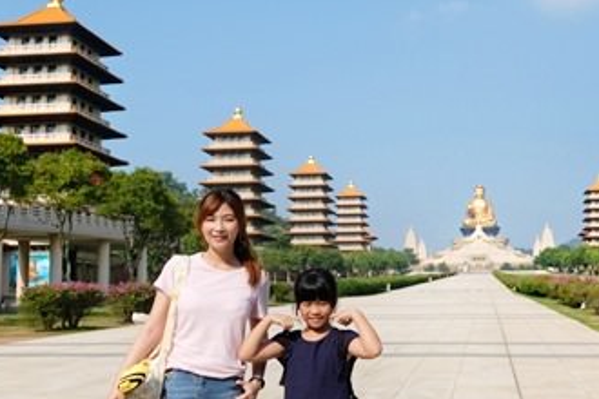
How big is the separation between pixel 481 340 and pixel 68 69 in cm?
4115

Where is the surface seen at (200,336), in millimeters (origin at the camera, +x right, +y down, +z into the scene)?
(-393, 567, 2770)

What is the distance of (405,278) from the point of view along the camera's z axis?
71037 mm

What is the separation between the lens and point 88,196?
3070 centimetres

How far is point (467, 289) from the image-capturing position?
50.6m

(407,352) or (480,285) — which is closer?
(407,352)

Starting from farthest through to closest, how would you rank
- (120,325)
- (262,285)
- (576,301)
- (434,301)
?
(434,301) → (576,301) → (120,325) → (262,285)

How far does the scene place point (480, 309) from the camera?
2630cm

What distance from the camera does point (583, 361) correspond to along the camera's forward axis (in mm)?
10364

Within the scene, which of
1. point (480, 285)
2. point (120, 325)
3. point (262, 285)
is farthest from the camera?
point (480, 285)

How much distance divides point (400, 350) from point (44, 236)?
1115 inches

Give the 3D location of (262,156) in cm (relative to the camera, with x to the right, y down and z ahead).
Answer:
(-383, -462, 7655)

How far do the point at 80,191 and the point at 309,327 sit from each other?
28.9 metres

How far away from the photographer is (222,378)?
108 inches

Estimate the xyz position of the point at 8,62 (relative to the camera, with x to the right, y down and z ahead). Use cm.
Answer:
(-1959, -921, 5009)

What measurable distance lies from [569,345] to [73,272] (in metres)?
39.3

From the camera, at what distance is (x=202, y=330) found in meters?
2.77

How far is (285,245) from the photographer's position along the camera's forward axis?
79509 mm

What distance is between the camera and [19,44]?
50068mm

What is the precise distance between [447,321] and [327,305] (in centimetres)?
1849

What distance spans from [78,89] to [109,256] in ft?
39.2

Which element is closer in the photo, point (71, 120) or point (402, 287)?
point (71, 120)

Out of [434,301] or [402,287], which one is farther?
[402,287]
